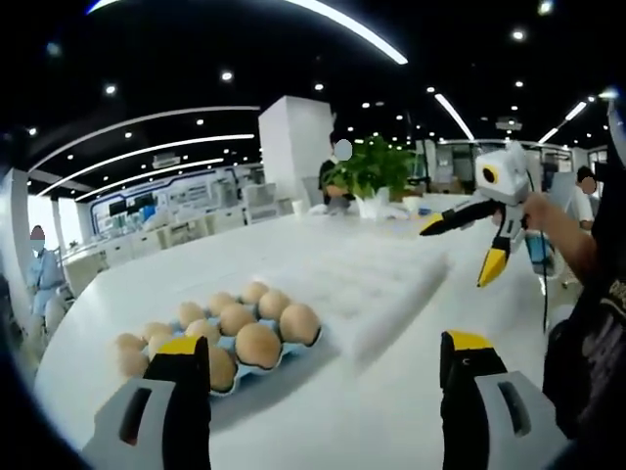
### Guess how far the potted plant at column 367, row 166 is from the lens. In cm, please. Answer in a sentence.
From the viewpoint of this photo, the potted plant at column 367, row 166 is 71.8 cm away.

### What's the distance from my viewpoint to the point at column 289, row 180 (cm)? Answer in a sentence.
The point at column 289, row 180 is at a depth of 344.2 cm.

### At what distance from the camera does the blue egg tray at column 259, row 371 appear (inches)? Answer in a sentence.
Measured from the camera, the blue egg tray at column 259, row 371 is 5.9 in away.

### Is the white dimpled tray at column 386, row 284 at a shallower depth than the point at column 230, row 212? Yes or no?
yes

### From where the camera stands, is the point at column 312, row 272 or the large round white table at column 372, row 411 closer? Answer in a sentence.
Depth-wise, of the point at column 312, row 272 and the large round white table at column 372, row 411, the nearer is the large round white table at column 372, row 411.

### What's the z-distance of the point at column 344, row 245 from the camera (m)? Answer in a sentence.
From where the picture was taken, the point at column 344, row 245 is about 0.456 m away.

